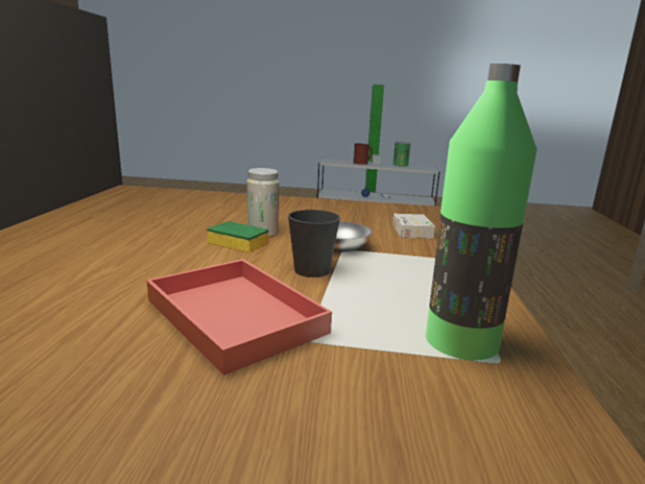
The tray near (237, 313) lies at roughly five hundred seventy-eight millimetres from the camera.
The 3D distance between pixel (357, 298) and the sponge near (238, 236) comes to two hundred sixty-six millimetres.
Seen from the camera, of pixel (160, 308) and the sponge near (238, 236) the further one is the sponge near (238, 236).
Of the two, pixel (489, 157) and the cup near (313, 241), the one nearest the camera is pixel (489, 157).
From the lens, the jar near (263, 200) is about eight hundred forty-seven millimetres away.
